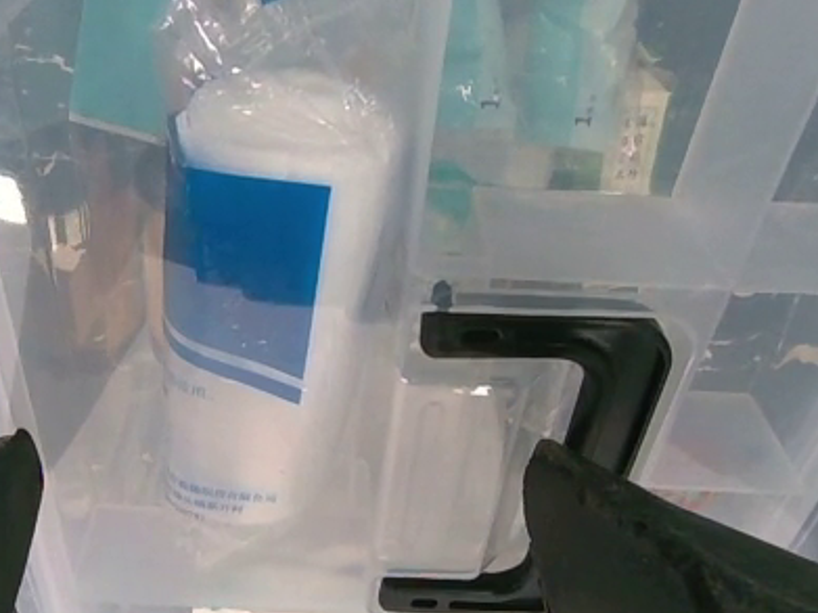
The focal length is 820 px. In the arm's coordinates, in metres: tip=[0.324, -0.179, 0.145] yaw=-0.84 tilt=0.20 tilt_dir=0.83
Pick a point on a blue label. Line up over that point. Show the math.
Blue label: at (245, 237)
Where the gripper would land: (278, 453)
Error right in the picture ≈ -0.004 m
Error up in the picture ≈ 0.047 m
Picture right, in the arm's axes = (cos(yaw), sin(yaw)) = (cos(-0.84), sin(-0.84)) = (0.667, -0.745)
Picture up, in the arm's axes = (-sin(yaw), cos(yaw)) = (0.745, 0.667)
Move = error right · picture right + error up · picture up = -0.004 · (0.667, -0.745) + 0.047 · (0.745, 0.667) = (0.032, 0.034) m
Target = tip + move = (0.324, -0.179) + (0.032, 0.034) = (0.356, -0.145) m
Distance to move = √(0.032² + 0.034²) = 0.047 m
Lined up to begin with (within 0.02 m)? 0.047 ≥ 0.02, so no
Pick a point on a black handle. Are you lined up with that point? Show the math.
Black handle: at (622, 354)
Where the gripper would land: (278, 453)
Error right in the picture ≈ 0.055 m
Error up in the picture ≈ 0.026 m
Picture right, in the arm's axes = (cos(yaw), sin(yaw)) = (cos(-0.84), sin(-0.84)) = (0.667, -0.745)
Picture up, in the arm's axes = (-sin(yaw), cos(yaw)) = (0.745, 0.667)
Move = error right · picture right + error up · picture up = 0.055 · (0.667, -0.745) + 0.026 · (0.745, 0.667) = (0.056, -0.024) m
Target = tip + move = (0.324, -0.179) + (0.056, -0.024) = (0.380, -0.203) m
Distance to move = √(0.056² + (-0.024)²) = 0.061 m
Lined up (within 0.02 m)? 0.061 ≥ 0.02, so no
